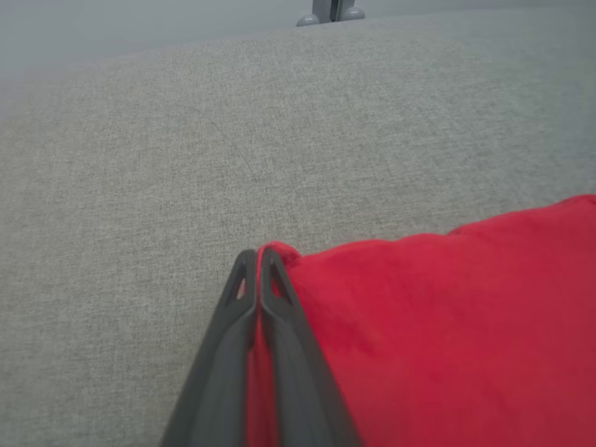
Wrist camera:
Tell me the distance from the viewpoint to the point at (x=203, y=45).
A. 397 millimeters B. 248 millimeters C. 635 millimeters
Answer: B.
What's the length of the vector from the point at (x=162, y=288) to the point at (x=130, y=82)?
A. 170 millimeters B. 252 millimeters
Answer: A.
Is the point at (x=95, y=179) nearer than 80 millimeters to the camera or not?
A. No B. Yes
Answer: A.
In terms of depth, which comes first from the camera: the point at (x=18, y=186) or the point at (x=162, y=288)?
A. the point at (x=162, y=288) B. the point at (x=18, y=186)
Answer: A.
distance the point at (x=18, y=186) and the point at (x=61, y=420)
A. 133 millimeters B. 207 millimeters
Answer: A.
